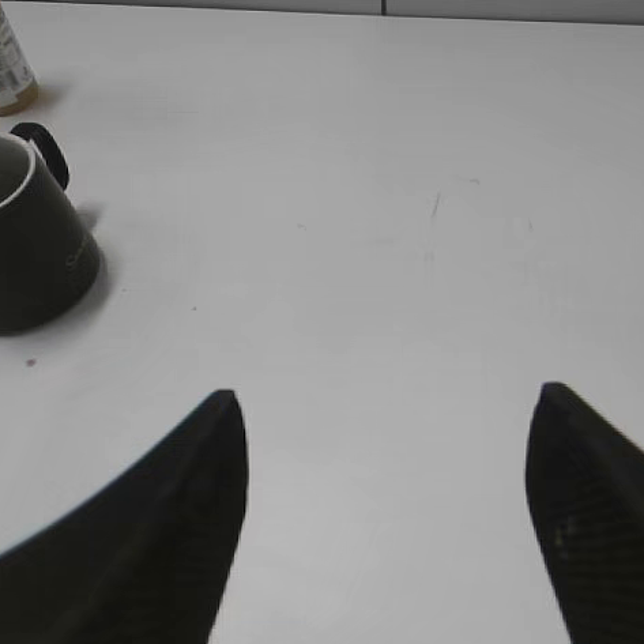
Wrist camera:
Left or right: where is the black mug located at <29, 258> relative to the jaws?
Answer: left
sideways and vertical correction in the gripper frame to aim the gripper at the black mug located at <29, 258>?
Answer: 19.7 cm to the left and 6.0 cm down
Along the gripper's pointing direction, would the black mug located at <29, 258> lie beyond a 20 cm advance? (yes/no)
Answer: yes
